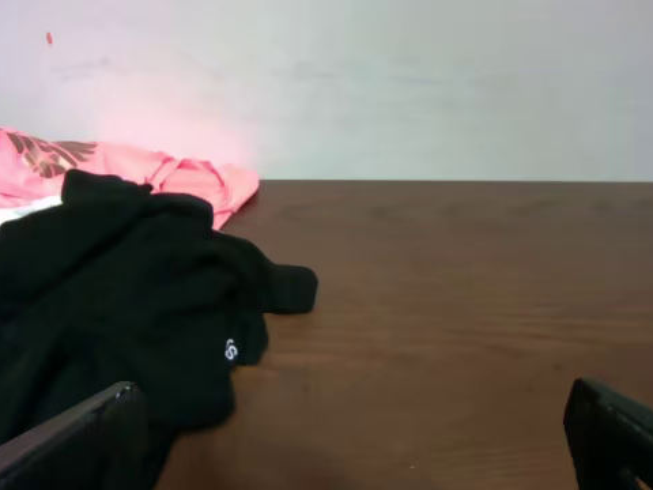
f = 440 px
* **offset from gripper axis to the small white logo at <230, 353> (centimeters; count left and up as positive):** [+7.9, -12.4]
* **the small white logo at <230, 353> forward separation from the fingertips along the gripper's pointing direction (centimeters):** 16.5
